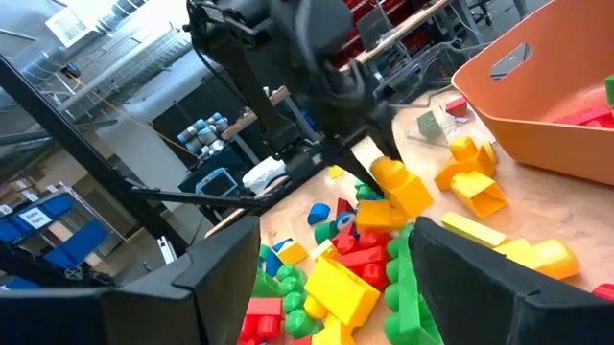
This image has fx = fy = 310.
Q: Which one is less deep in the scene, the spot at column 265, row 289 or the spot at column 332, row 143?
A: The spot at column 332, row 143 is nearer.
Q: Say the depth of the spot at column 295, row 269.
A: Maybe 41.2 centimeters.
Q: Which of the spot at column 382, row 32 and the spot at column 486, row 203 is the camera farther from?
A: The spot at column 382, row 32 is more distant.
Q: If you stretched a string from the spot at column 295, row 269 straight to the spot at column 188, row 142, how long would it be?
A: Estimated: 295.4 centimeters.
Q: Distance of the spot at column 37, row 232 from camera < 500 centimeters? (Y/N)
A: Y
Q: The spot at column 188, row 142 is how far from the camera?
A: Roughly 308.3 centimeters.
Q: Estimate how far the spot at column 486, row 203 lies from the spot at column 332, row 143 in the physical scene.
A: About 17.3 centimeters apart.
